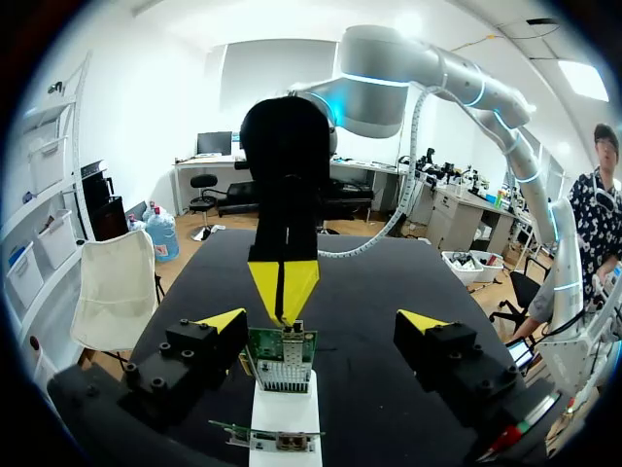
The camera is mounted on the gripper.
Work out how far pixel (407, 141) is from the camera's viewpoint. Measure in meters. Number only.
2.54
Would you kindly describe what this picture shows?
A wide-angle view of a lab or workshop shows a gripper with yellow tips over a dark table holding green circuit boards, with a pale robot arm glowing with blue lights and a person standing at the right.
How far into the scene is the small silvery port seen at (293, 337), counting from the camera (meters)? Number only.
0.14
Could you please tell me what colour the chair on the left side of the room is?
The chair on the left is white or cream.
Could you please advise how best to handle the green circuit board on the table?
Hold it gently by its edges and avoid pressing on its components or connectors.
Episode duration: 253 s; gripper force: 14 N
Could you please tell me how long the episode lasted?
The episode lasted 253 s.
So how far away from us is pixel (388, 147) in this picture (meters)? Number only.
2.60
